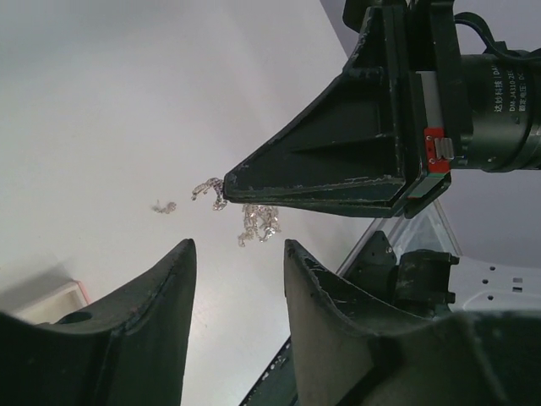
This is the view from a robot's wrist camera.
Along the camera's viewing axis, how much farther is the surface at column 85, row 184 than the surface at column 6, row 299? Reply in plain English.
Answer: The surface at column 85, row 184 is more remote from the camera than the surface at column 6, row 299 by 5.3 centimetres.
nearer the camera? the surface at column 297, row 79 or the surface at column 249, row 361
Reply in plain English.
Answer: From the camera's viewpoint, the closer of the surface at column 297, row 79 and the surface at column 249, row 361 is the surface at column 249, row 361.
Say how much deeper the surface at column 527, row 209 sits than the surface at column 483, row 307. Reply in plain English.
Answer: The additional distance from the camera to the surface at column 527, row 209, beyond the surface at column 483, row 307, is 27.6 centimetres.
